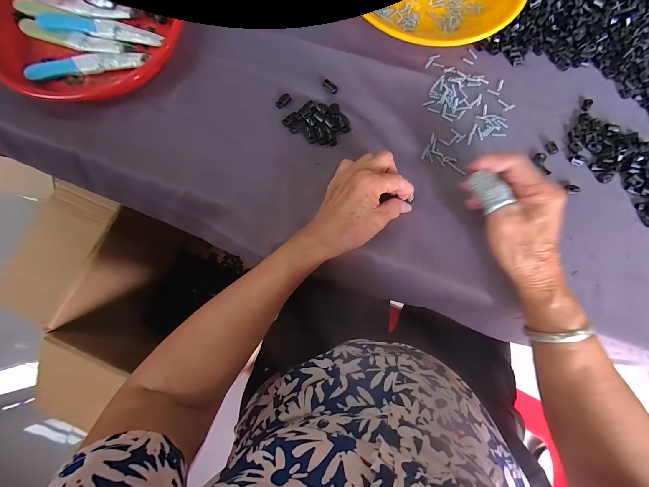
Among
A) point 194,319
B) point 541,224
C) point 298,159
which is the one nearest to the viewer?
point 541,224

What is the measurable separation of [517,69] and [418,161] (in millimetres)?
197

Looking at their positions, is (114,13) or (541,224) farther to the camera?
(114,13)

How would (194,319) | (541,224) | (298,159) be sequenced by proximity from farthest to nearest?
(298,159) > (194,319) > (541,224)

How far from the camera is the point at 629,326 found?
310mm

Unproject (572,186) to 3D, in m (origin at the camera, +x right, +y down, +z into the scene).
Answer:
(0.297, -0.068, 0.332)

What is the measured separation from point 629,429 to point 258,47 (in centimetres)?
54.7

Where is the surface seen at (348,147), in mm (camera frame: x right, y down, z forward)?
(30, -120, 348)

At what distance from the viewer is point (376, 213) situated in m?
0.289

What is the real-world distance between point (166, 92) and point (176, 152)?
0.305 feet

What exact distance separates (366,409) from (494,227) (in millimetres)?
214

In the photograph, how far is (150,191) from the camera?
351 mm

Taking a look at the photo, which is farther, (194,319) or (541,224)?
(194,319)

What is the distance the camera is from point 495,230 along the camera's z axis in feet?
0.863

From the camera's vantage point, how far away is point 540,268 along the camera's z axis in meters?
0.252

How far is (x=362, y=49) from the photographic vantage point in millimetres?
374

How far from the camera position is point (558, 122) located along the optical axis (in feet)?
1.170

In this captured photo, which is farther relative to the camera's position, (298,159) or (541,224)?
(298,159)

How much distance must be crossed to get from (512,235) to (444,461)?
0.202m

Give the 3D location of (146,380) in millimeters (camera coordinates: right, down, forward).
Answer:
(-165, 127, 259)

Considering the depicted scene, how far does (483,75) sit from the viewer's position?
36.9cm

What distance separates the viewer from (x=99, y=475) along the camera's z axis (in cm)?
17.8

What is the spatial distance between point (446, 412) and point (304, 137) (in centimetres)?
34.7
